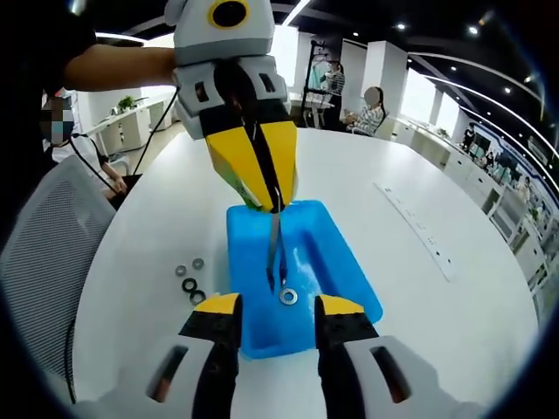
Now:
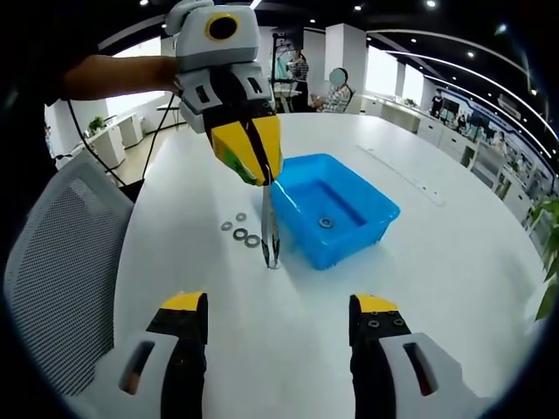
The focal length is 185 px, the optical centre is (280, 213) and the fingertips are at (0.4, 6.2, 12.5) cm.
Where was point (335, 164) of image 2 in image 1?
[326, 219]
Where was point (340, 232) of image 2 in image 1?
[302, 314]
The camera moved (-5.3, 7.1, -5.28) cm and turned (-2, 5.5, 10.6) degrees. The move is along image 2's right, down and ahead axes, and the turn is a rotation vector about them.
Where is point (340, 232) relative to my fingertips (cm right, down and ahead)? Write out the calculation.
In image 1: (302, 314)
Lens distortion: too large to triangulate
Estimated depth ≈ 23.3 cm
Right of the camera ≈ 7.8 cm
Down from the camera ≈ 2.5 cm
Offset = (right, down, depth) - fingertips = (7.8, 2.5, 23.3) - (0.4, 6.2, 12.5) = (7.4, -3.7, 10.8) cm
If I closed now, would that point be between the fingertips? no
